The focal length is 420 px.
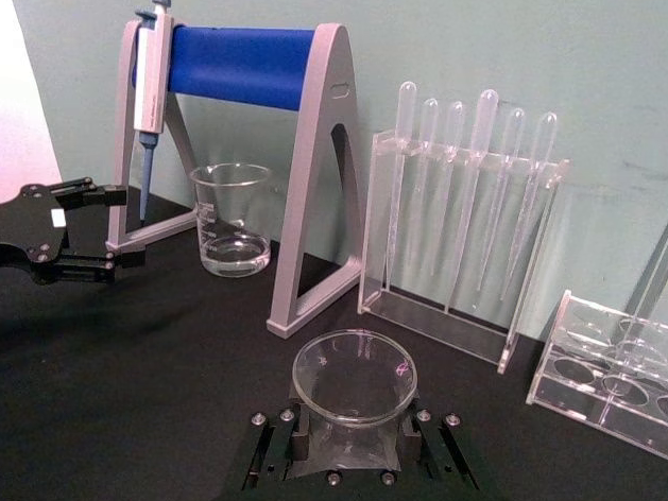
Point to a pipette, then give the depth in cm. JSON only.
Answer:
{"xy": [152, 61], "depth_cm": 43.2}

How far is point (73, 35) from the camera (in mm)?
725

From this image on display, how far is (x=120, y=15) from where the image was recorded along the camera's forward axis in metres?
0.630

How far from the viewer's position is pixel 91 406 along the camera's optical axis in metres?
0.317

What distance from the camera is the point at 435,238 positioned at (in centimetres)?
44.4

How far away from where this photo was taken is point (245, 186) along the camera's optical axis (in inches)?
17.81

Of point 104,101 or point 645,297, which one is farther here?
point 104,101

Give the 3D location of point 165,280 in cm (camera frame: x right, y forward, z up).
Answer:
(-19.6, 48.5, -3.5)

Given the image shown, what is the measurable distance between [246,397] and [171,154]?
1.563 ft

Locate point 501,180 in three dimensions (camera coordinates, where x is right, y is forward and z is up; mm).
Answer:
(153, 380, 63)

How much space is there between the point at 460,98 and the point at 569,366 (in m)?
0.255

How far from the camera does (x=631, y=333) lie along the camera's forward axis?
353 millimetres

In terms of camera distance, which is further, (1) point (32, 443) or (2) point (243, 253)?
(2) point (243, 253)

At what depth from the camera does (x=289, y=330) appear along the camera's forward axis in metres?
0.399

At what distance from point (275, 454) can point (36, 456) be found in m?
0.251

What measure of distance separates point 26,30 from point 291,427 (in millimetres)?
1029

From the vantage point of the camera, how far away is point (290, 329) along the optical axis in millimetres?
401

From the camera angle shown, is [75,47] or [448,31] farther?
[75,47]
